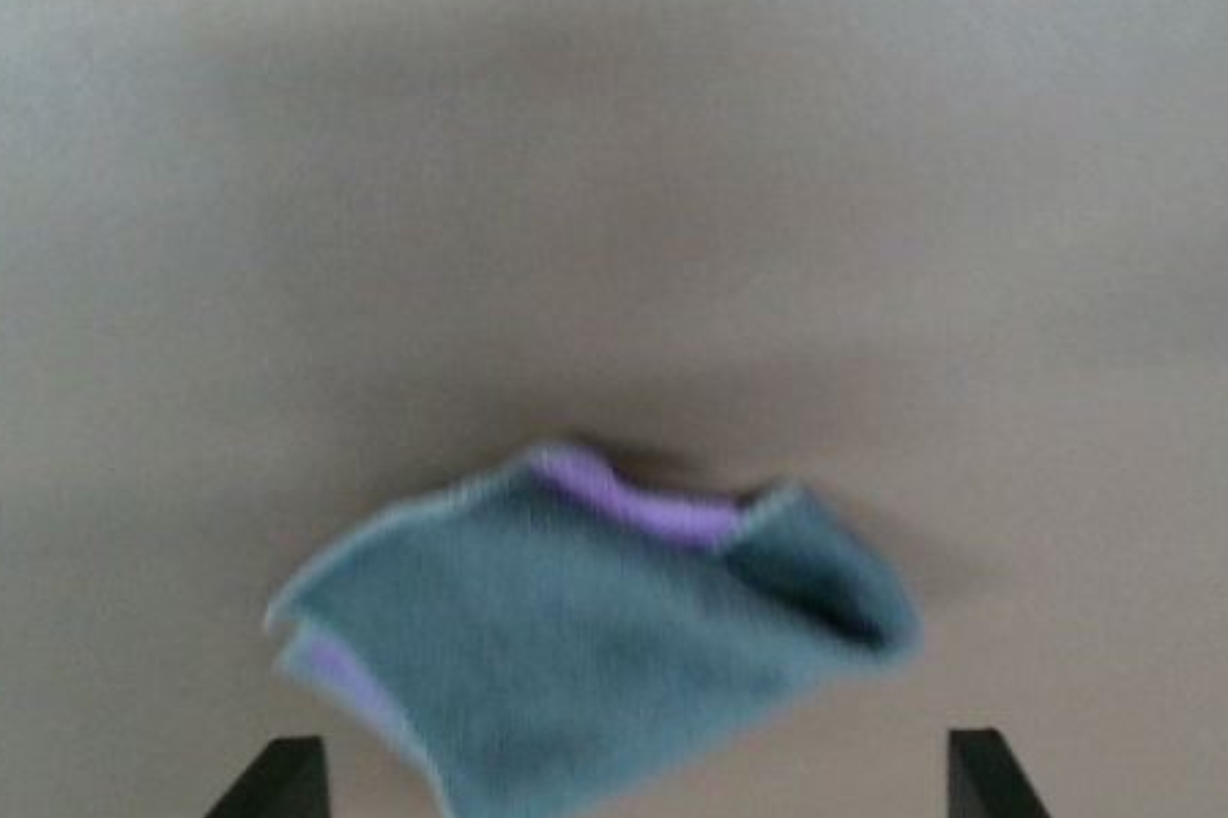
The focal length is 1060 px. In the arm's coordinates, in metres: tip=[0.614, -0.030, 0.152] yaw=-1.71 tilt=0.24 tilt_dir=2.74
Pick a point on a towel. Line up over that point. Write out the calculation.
Towel: pixel (586, 660)
Spot straight below the gripper: (702, 382)
Error right in the picture ≈ -0.038 m
Error up in the picture ≈ -0.091 m
Picture right, in the arm's axes = (cos(yaw), sin(yaw)) = (cos(-1.71), sin(-1.71)) = (-0.139, -0.990)
Picture up, in the arm's axes = (-sin(yaw), cos(yaw)) = (0.990, -0.139)
Move = error right * picture right + error up * picture up = -0.038 * (-0.139, -0.990) + (-0.091) * (0.990, -0.139) = (-0.085, 0.050) m
Goal = tip + move = (0.614, -0.030) + (-0.085, 0.050) = (0.529, 0.020) m
Length of the move = sqrt((-0.085)^2 + 0.050^2) = 0.099 m
Lined up before moving (within 0.02 m)? 0.099 >= 0.02, so no
